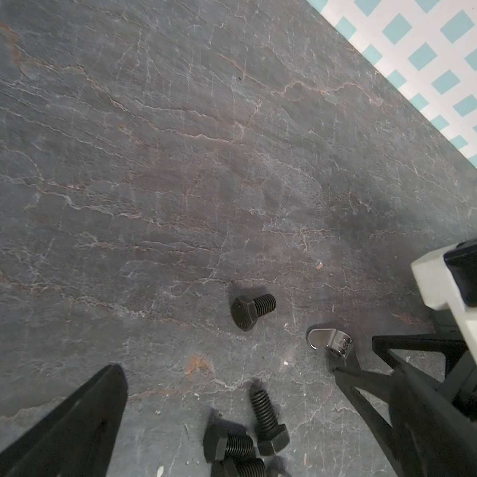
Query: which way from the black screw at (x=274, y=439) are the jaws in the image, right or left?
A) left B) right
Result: A)
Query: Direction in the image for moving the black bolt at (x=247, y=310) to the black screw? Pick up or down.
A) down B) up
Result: A)
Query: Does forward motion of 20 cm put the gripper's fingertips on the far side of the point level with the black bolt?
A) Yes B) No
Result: A)
